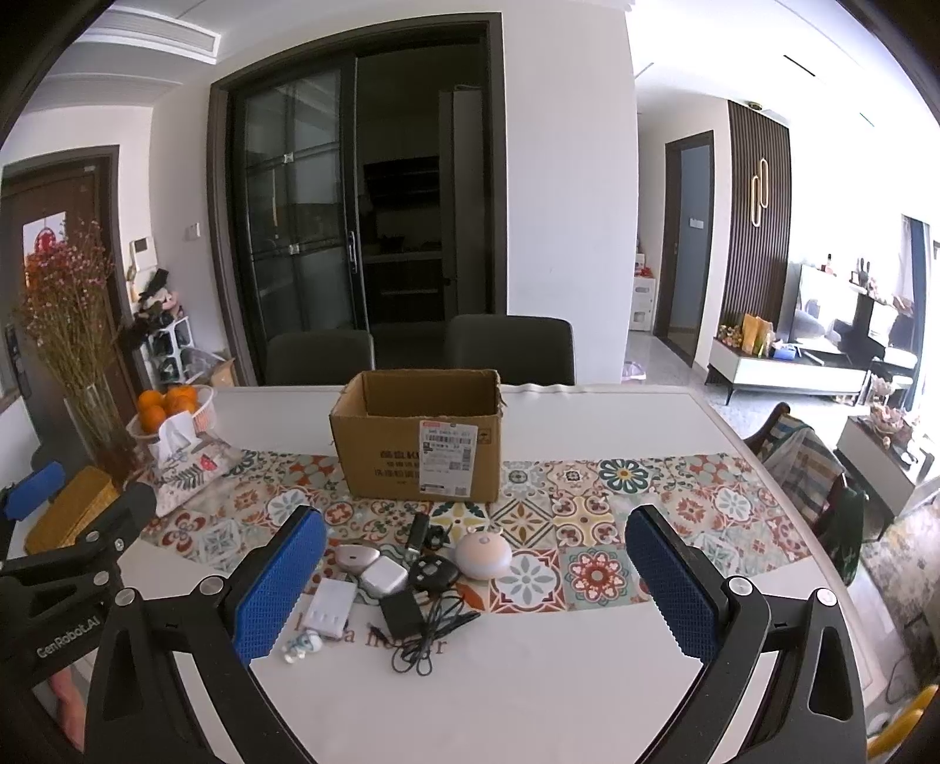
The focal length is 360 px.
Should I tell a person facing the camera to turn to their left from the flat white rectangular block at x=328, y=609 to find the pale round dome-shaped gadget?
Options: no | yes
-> yes
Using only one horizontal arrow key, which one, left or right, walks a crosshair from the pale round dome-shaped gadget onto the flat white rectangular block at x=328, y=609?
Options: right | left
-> left
